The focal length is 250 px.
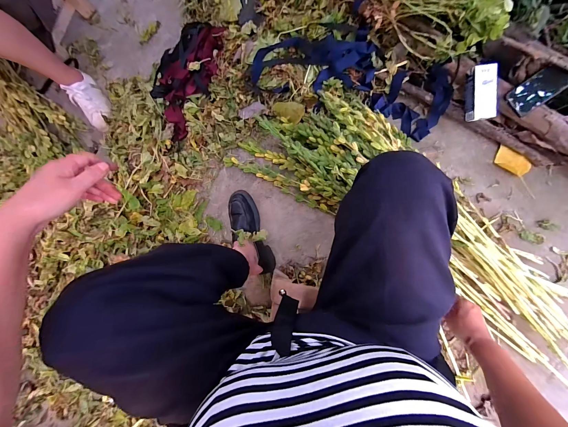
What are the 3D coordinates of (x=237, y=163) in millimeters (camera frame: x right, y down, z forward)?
(-141, -150, 769)

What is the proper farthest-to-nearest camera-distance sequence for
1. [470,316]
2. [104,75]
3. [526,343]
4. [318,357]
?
[104,75] > [526,343] > [470,316] > [318,357]

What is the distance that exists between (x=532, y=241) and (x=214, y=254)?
82.2 centimetres

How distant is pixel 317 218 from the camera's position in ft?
2.501

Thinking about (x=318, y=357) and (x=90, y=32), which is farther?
(x=90, y=32)

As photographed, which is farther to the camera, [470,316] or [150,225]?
[150,225]

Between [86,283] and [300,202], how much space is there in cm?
54.1

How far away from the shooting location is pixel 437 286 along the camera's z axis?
0.328m

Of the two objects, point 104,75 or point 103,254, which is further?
point 104,75

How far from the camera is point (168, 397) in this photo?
338 mm

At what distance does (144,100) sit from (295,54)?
452 millimetres

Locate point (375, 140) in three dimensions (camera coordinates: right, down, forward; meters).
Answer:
(0.219, -0.175, 0.612)

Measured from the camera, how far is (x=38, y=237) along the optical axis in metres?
0.751

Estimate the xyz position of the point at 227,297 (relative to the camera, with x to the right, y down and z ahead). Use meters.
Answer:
(-0.166, 0.245, 0.742)

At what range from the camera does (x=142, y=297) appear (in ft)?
1.244

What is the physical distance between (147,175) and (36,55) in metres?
0.397

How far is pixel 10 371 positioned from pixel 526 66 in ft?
3.565

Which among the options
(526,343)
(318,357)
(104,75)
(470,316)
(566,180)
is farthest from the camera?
(104,75)

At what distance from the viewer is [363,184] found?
0.338m

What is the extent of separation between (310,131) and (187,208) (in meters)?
0.436

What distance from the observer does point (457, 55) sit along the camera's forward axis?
0.680 m

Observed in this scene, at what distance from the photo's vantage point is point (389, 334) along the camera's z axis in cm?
35.1

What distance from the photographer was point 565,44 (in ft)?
2.191
